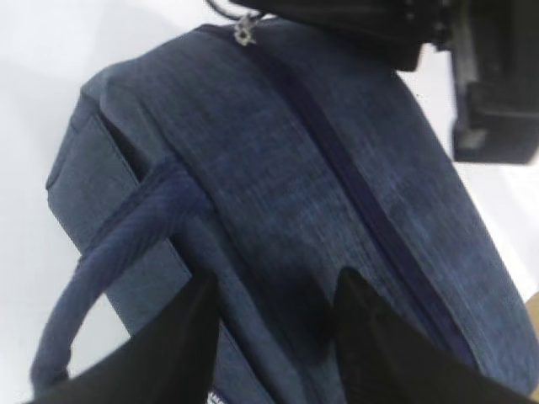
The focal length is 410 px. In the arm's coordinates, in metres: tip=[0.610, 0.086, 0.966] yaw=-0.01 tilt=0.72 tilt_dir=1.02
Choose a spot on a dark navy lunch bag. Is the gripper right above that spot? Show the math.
Dark navy lunch bag: at (295, 168)
Going straight down, the gripper lands at: (279, 310)
Error right in the image: about 0.003 m
Error up in the image: about 0.041 m
Image right, in the arm's axes = (cos(yaw), sin(yaw)) = (cos(-0.01), sin(-0.01)) = (1.000, -0.010)
Image up, in the arm's axes = (-sin(yaw), cos(yaw)) = (0.010, 1.000)
Move = error right * image right + error up * image up = 0.003 * (1.000, -0.010) + 0.041 * (0.010, 1.000) = (0.003, 0.041) m
Goal = tip + move = (0.610, 0.086) + (0.003, 0.041) = (0.613, 0.127) m
Distance to move = sqrt(0.003^2 + 0.041^2) = 0.041 m
Lined up (within 0.02 m)? 0.041 >= 0.02, so no
